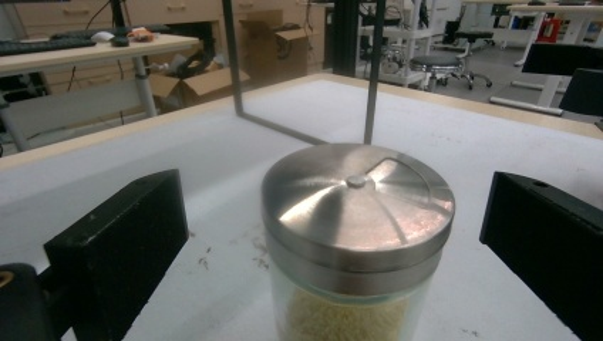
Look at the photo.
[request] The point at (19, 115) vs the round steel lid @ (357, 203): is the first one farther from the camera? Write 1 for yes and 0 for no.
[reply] 1
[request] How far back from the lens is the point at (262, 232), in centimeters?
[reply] 21.4 centimeters.
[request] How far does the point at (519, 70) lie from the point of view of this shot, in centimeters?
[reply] 344.6 centimeters.
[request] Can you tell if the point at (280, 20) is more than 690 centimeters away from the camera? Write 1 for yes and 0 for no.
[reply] 0
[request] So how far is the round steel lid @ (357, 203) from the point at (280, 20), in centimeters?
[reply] 312.5 centimeters.
